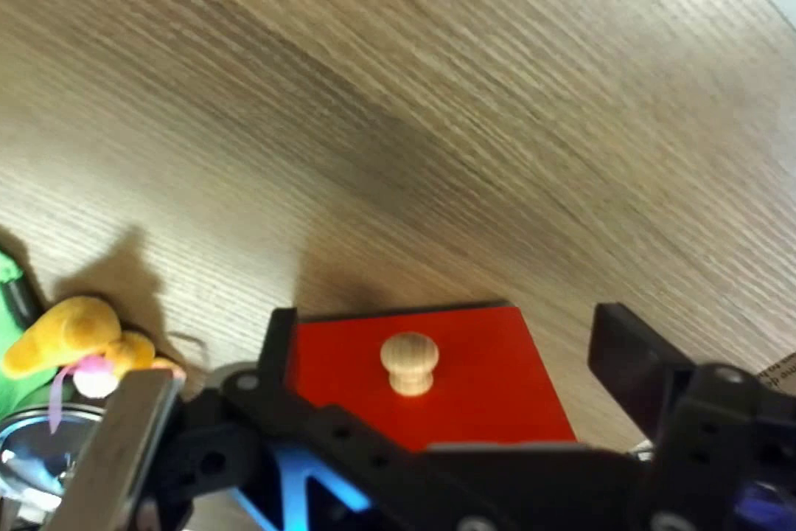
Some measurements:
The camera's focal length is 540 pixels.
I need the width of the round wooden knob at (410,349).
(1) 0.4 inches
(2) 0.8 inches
2

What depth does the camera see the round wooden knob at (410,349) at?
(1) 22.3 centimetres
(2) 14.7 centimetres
1

